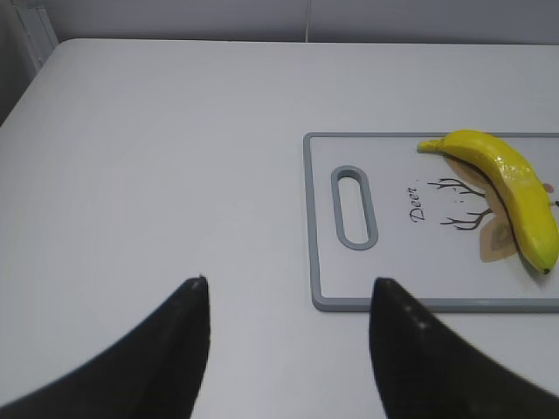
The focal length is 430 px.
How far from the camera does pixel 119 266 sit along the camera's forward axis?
40.0cm

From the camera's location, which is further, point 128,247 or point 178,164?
point 178,164

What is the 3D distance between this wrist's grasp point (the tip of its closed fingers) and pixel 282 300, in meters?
0.262

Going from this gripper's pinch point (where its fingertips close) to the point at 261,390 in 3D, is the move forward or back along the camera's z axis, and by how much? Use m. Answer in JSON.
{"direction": "forward", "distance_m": 0.207}

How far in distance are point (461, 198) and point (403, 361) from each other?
38.6 centimetres

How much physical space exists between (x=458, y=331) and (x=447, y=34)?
1.608ft

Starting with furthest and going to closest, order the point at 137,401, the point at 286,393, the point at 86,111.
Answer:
the point at 86,111, the point at 286,393, the point at 137,401

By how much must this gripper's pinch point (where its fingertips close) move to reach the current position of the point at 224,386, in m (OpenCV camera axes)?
(-0.046, 0.112, 0.209)

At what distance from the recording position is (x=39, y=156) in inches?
19.71

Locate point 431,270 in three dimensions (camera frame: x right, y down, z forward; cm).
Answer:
(13.6, 6.6, 39.0)

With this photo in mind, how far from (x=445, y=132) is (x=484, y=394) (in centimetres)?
49.1

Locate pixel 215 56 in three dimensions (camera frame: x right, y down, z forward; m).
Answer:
(-0.100, -0.210, 0.642)

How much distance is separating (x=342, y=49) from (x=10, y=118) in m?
0.465

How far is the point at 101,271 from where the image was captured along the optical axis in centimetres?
39.6

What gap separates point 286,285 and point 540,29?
1.903ft

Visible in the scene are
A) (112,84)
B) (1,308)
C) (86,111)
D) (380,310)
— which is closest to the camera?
(380,310)

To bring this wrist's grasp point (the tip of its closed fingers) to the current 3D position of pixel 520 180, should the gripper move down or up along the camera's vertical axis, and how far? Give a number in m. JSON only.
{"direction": "up", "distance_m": 0.049}

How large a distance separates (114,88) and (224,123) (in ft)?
0.573

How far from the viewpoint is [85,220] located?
43.6 cm

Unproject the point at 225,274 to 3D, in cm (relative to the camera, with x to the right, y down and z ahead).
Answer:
(-5.2, 7.1, 39.4)

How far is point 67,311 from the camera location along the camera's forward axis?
370 mm

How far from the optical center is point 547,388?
0.328 m

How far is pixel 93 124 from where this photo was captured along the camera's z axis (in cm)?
53.9

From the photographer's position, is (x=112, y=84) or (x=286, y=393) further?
(x=112, y=84)

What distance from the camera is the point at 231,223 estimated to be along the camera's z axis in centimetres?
43.2

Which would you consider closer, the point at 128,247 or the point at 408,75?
the point at 128,247

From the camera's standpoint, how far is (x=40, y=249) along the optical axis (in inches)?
16.25
